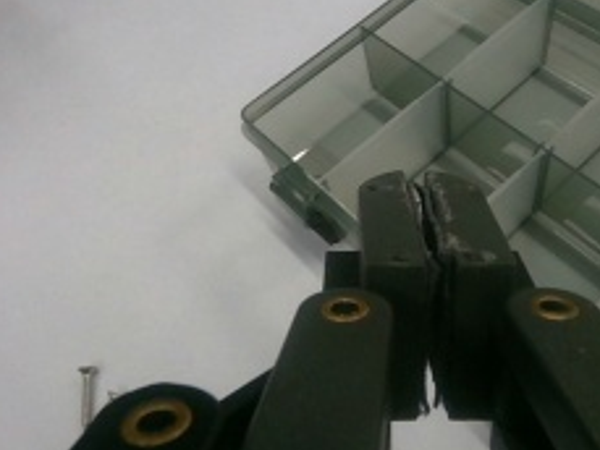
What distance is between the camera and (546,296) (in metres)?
0.07

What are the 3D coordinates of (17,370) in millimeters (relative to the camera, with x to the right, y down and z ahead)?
(-113, 59, 244)

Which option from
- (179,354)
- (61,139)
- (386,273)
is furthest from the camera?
(61,139)

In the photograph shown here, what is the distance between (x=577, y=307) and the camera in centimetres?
7.1

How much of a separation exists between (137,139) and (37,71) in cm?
9.1

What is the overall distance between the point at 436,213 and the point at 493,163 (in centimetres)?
14.0

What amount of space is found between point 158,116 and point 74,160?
46 mm

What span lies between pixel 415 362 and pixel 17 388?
20.9 cm

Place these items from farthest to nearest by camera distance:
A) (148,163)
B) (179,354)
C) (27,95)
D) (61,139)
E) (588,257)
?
(27,95)
(61,139)
(148,163)
(179,354)
(588,257)

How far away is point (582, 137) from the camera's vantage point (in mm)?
203

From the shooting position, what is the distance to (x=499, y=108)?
0.815ft

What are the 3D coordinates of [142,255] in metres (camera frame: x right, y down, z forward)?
(-0.067, 0.013, 0.257)

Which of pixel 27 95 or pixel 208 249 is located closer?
pixel 208 249

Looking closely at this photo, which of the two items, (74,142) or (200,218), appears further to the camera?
(74,142)

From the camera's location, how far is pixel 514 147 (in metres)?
0.20

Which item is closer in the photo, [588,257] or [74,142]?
[588,257]

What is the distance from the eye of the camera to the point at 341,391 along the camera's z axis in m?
0.06

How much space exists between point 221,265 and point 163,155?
0.233ft

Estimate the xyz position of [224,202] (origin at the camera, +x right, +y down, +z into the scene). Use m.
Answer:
(-0.033, -0.010, 0.260)

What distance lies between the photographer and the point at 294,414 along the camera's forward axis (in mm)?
58

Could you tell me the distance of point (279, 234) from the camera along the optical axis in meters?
0.24

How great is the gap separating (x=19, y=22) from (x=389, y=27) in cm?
24.4

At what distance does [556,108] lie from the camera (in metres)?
0.24
